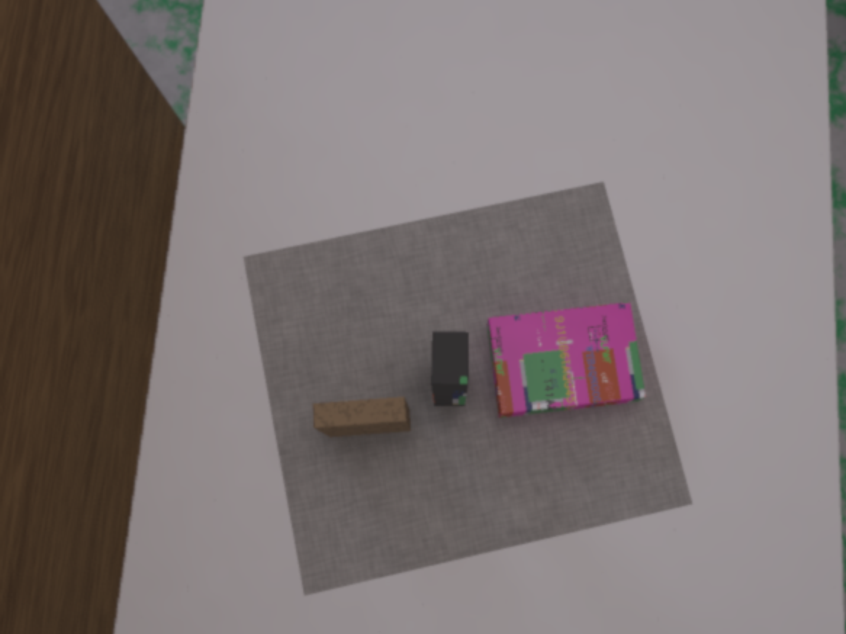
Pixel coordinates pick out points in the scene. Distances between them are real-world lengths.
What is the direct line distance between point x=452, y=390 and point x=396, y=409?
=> ~44 millimeters
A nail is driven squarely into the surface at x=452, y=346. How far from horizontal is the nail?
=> ~90 degrees
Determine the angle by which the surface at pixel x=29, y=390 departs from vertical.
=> ~0 degrees
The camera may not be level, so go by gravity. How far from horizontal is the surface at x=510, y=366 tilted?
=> ~0 degrees
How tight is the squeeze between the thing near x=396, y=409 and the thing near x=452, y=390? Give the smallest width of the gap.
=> ~21 millimeters
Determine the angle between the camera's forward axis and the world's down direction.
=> ~13 degrees
